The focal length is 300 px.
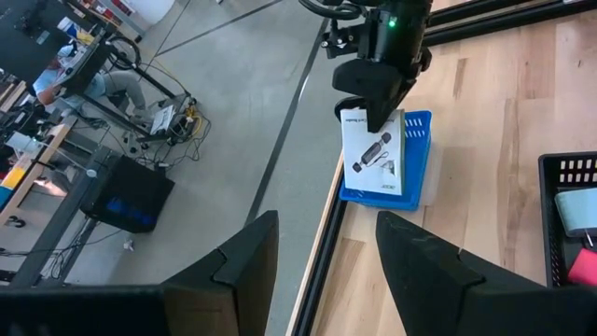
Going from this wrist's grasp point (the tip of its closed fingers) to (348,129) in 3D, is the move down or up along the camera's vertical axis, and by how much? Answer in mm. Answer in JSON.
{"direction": "up", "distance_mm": 78}

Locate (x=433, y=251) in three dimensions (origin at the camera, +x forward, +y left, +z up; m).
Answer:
(0.073, -0.032, -0.020)

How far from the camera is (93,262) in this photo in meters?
2.787

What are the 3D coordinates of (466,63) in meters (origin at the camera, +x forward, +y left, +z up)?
(0.517, -0.286, 0.184)

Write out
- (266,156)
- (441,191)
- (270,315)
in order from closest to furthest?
(441,191)
(270,315)
(266,156)

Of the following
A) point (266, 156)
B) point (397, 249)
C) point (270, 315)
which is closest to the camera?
point (397, 249)

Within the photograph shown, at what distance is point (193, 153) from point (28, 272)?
1.588m

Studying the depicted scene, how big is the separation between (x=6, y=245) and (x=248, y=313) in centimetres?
389.9

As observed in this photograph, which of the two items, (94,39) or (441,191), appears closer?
(441,191)

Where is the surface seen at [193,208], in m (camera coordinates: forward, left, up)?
(2.338, 0.833, -0.293)

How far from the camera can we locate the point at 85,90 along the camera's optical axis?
2.524m

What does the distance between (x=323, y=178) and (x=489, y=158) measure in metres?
1.309

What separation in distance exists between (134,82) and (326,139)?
228.6cm

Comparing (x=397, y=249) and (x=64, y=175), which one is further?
(x=64, y=175)

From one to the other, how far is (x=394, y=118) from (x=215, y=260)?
0.359 meters

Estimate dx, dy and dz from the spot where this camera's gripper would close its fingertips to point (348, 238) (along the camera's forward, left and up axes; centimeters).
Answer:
(38.0, -6.7, -9.0)

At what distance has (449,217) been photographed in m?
0.418

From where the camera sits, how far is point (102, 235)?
2.890 meters

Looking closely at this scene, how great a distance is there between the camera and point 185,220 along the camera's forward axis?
231.7cm

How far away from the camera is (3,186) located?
1873 mm

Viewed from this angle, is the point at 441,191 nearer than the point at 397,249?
No

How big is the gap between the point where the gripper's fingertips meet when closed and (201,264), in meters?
0.054

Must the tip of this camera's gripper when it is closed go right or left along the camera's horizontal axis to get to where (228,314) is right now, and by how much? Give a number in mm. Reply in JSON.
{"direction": "left", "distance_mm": 23}

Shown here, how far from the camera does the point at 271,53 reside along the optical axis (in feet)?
9.102

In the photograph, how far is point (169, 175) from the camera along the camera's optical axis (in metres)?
2.800

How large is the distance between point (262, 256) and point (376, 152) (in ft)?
1.187

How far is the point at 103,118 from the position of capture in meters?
2.976
